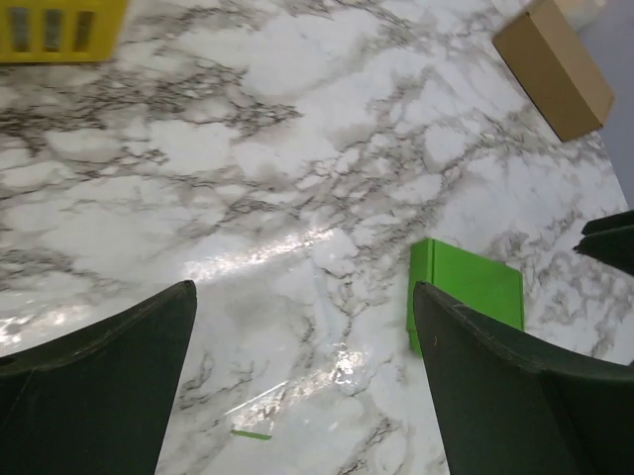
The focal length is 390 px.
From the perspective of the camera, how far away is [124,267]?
0.775 feet

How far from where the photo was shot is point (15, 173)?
0.219m

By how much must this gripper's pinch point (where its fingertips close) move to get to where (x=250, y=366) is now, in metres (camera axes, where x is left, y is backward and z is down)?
(0.040, -0.112, 0.065)

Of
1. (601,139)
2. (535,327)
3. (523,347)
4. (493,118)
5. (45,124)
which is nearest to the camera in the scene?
(523,347)

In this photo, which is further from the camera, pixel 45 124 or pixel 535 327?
pixel 535 327

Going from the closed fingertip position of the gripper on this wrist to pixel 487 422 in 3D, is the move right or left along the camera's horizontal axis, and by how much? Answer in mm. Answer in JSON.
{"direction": "right", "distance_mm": 44}

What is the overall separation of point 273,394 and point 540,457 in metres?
0.219

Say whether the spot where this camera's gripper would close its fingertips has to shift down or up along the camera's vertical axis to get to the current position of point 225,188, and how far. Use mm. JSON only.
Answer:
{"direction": "up", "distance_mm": 58}

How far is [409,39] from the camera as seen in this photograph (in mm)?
428

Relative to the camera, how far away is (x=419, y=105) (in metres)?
0.410

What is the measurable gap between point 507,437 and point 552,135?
57.8cm

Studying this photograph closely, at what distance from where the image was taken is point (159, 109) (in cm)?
27.0

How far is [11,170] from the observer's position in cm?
21.9

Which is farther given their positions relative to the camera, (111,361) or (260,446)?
(260,446)

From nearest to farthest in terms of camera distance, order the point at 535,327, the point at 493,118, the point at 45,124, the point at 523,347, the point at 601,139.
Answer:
the point at 523,347 < the point at 45,124 < the point at 535,327 < the point at 493,118 < the point at 601,139

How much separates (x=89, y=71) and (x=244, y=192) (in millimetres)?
126

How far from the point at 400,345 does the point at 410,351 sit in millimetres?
12

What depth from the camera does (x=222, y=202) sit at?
277mm

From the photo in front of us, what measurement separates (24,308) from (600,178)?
0.712 meters

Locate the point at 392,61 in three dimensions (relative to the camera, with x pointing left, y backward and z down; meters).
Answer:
(-0.077, -0.405, -0.189)

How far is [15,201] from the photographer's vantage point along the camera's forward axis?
0.216 meters

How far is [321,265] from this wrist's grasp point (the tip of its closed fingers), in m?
0.157

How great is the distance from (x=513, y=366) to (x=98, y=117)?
0.272m

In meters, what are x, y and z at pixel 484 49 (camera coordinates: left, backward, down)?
(-0.216, -0.502, -0.252)

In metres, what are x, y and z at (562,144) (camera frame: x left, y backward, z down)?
(-0.346, -0.548, -0.139)

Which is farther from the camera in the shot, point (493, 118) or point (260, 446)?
point (493, 118)

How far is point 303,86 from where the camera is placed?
0.338 metres
